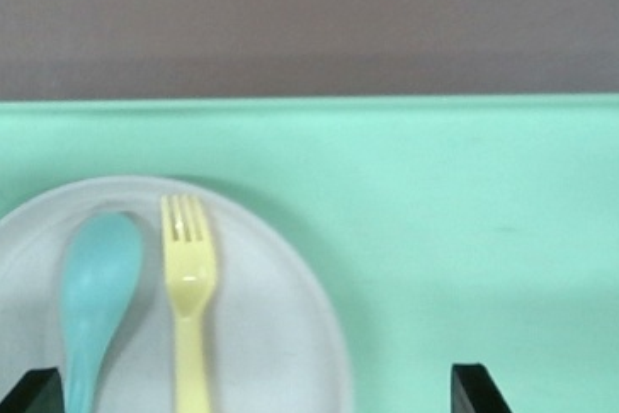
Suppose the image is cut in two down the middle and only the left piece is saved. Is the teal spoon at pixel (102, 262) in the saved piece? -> Yes
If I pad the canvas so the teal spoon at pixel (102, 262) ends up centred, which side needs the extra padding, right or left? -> Left
